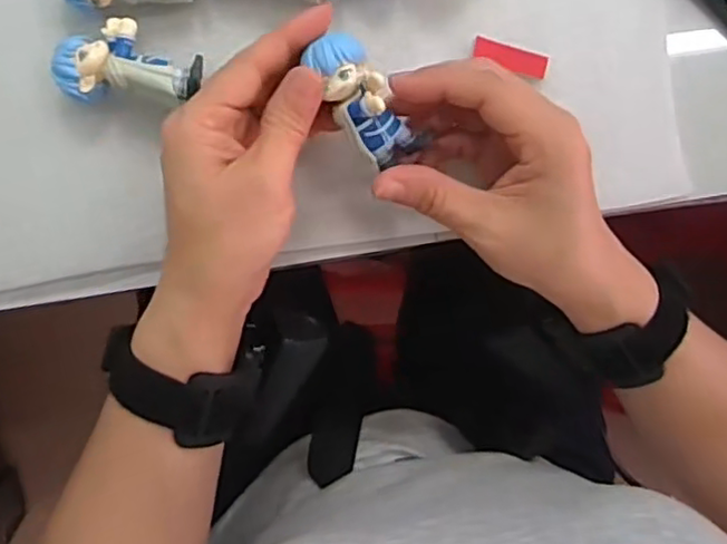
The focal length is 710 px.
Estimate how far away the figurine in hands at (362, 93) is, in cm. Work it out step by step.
Opposite edges: (320, 36), (402, 162)
Real span ≈ 6.3 cm
Span in pixels = √((402 - 320)² + (162 - 36)²) = 150 px
Depth = focal length × real span / span in pixels = 710 × 6.3 / 150 = 29.8 cm
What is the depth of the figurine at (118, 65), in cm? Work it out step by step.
Opposite edges: (52, 58), (203, 60)
Real span ≈ 6.8 cm
Span in pixels = √((203 - 52)² + (60 - 58)²) = 151 px
Depth = focal length × real span / span in pixels = 710 × 6.8 / 151 = 32.0 cm
